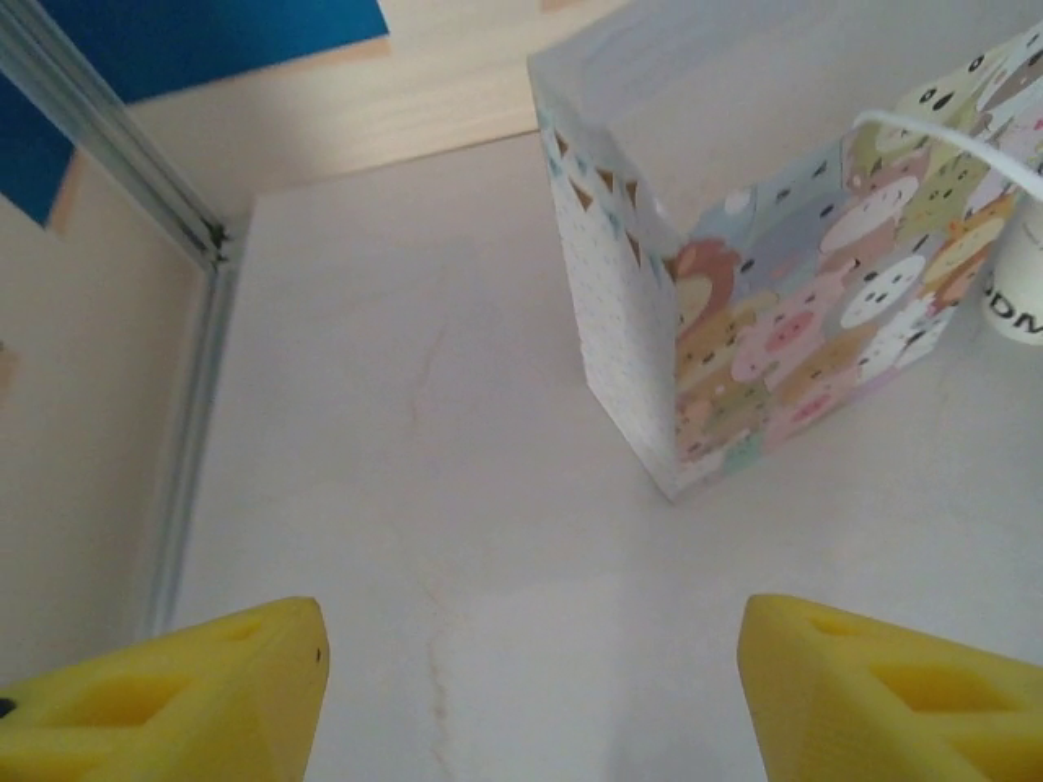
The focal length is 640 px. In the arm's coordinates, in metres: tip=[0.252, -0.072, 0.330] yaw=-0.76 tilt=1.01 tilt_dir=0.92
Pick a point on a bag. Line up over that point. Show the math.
Bag: at (766, 342)
Where the gripper would land: (635, 739)
Offset right in the image ≈ 0.079 m
Offset up in the image ≈ 0.147 m
Image right, in the arm's axes = (cos(yaw), sin(yaw)) = (cos(-0.76), sin(-0.76)) = (0.725, -0.689)
Image up, in the arm's axes = (-sin(yaw), cos(yaw)) = (0.689, 0.725)
Move = offset right × image right + offset up × image up = 0.079 × (0.725, -0.689) + 0.147 × (0.689, 0.725) = (0.159, 0.052) m
Goal = tip + move = (0.252, -0.072) + (0.159, 0.052) = (0.411, -0.020) m
Distance to move = √(0.159² + 0.052²) = 0.167 m
Already lined up (within 0.02 m)? 0.167 ≥ 0.02, so no
